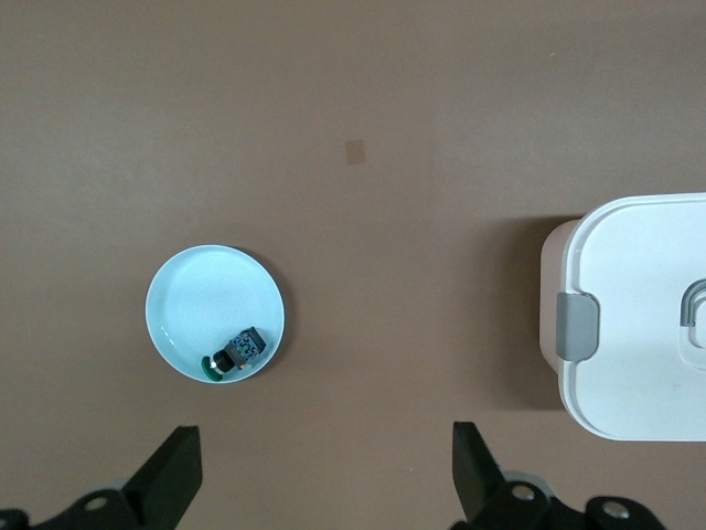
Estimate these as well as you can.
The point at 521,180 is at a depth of 21.1 in.
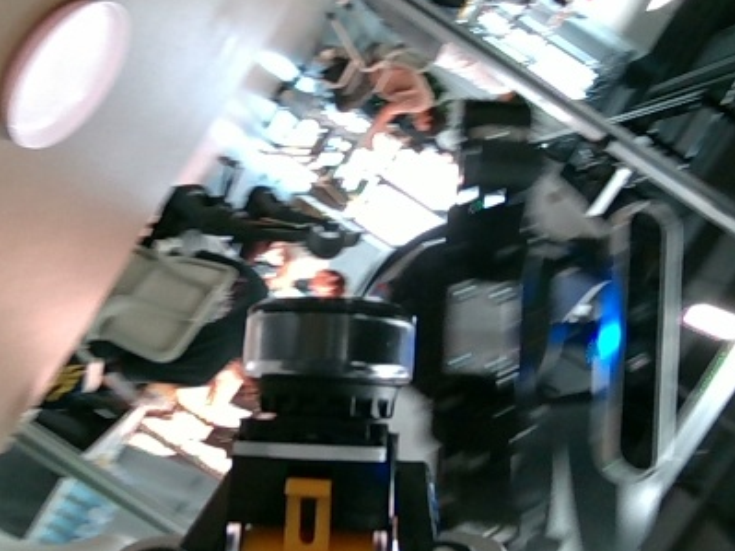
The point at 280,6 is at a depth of 53.5 in.
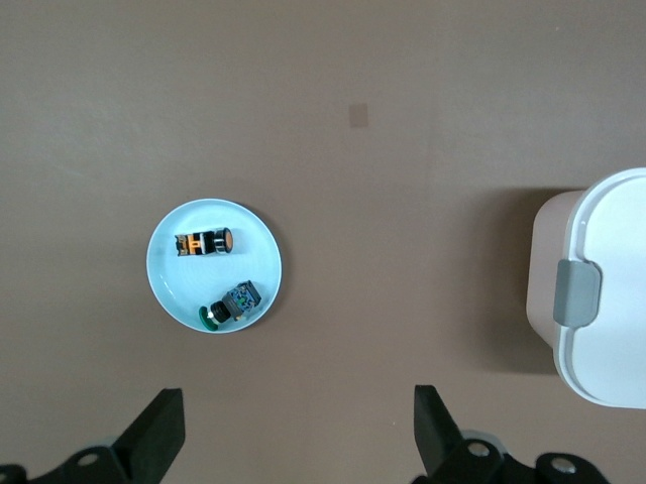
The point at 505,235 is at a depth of 20.4 in.
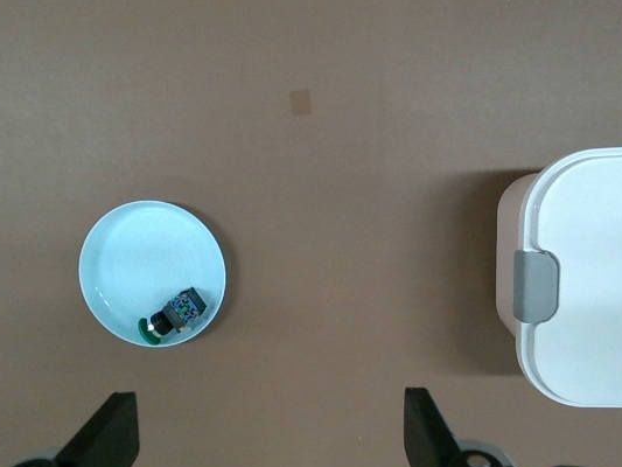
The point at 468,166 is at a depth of 21.4 in.
